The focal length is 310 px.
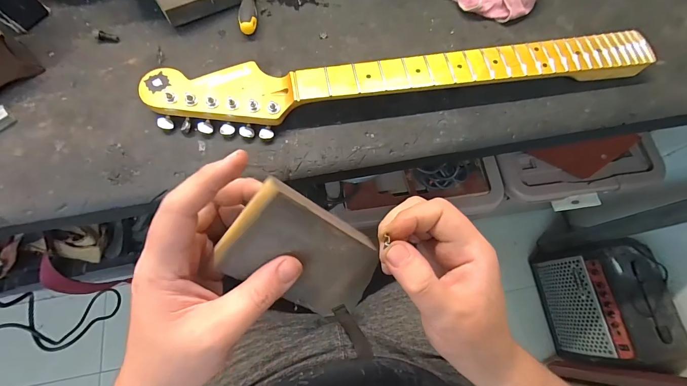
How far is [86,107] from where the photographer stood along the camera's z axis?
385 millimetres

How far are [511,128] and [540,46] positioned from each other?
114 millimetres

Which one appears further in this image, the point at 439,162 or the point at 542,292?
the point at 542,292

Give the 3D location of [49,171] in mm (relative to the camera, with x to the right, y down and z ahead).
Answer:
(-332, -24, 351)

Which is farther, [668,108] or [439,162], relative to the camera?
[439,162]

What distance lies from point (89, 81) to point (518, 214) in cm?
121.5

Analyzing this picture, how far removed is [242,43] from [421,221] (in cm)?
35.7

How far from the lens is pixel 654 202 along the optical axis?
2.711 feet

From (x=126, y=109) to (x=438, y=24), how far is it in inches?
17.01

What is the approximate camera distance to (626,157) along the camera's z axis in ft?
2.667

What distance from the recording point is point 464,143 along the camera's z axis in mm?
390

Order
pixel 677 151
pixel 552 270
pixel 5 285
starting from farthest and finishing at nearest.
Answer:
pixel 552 270, pixel 677 151, pixel 5 285

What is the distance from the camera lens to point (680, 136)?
0.759 m

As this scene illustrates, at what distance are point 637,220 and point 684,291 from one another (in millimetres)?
210

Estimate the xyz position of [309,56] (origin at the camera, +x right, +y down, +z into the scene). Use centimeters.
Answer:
(-4.5, -18.3, 41.8)

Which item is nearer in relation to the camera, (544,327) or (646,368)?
(646,368)

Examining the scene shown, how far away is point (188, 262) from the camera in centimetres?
19.7

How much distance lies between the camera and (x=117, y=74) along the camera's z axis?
15.84 inches

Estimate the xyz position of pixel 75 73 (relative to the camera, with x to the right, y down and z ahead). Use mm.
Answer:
(-345, -154, 400)

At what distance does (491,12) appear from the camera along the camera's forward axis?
17.60 inches

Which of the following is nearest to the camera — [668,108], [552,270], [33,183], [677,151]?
[33,183]

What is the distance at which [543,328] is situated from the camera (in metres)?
1.049

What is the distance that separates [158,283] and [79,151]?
0.285 meters
